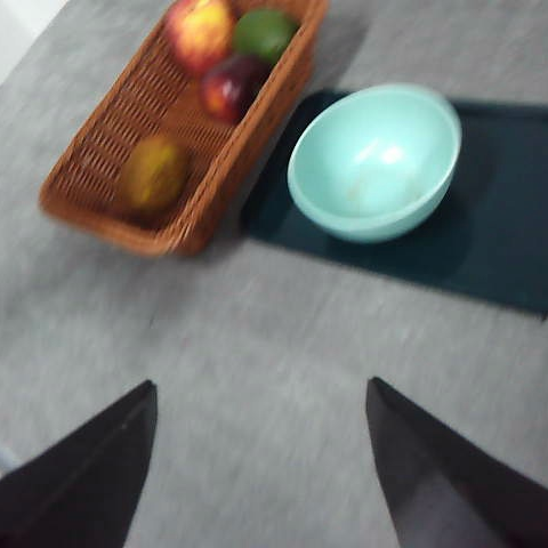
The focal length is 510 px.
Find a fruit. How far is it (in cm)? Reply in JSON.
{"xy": [198, 27], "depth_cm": 50.0}
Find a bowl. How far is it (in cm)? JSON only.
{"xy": [370, 166], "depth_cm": 41.4}
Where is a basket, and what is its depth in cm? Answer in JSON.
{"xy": [152, 99], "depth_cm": 54.8}
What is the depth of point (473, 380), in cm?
32.6
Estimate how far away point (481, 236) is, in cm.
36.4
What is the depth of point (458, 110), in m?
0.424
